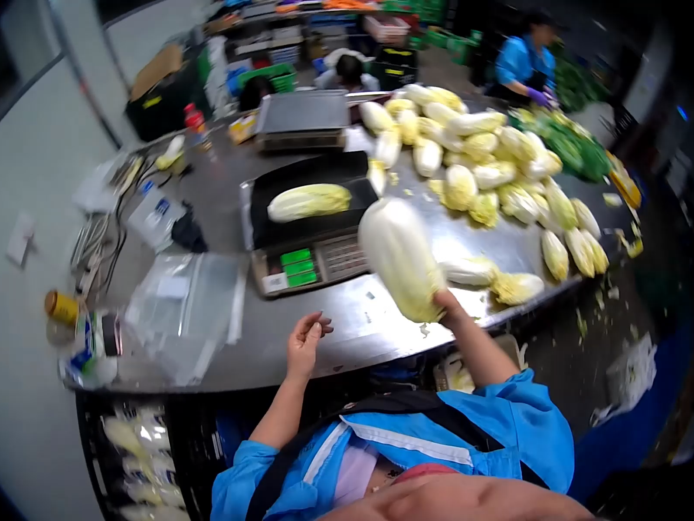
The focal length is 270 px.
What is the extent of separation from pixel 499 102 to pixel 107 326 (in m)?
2.433

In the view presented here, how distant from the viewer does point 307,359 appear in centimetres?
41.1

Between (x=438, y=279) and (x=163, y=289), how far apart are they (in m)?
0.754

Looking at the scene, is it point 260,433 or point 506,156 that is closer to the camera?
point 260,433

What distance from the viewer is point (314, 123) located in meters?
0.869

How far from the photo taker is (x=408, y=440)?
210mm

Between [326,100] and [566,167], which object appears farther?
[566,167]

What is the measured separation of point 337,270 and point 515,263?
1.967 ft

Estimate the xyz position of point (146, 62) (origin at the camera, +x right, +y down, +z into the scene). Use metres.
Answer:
(-1.434, -1.413, 1.090)

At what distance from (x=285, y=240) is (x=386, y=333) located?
0.351 metres

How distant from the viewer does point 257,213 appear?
0.686 m

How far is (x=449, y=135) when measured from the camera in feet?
2.879

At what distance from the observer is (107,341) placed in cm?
58.5

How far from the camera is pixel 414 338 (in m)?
0.650

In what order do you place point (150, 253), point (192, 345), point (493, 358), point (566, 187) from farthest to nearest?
1. point (566, 187)
2. point (150, 253)
3. point (192, 345)
4. point (493, 358)

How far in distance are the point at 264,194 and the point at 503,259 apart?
78.7 centimetres

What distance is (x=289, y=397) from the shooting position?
391mm

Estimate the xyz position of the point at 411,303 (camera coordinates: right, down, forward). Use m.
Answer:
(0.091, 0.061, 0.366)

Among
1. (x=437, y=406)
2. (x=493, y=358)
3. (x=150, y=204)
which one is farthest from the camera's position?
(x=150, y=204)

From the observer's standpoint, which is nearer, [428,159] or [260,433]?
[260,433]

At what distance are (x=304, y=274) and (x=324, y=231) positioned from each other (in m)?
0.127

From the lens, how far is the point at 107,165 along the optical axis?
0.880 meters

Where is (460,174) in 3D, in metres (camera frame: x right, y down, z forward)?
(0.387, -0.288, 0.812)
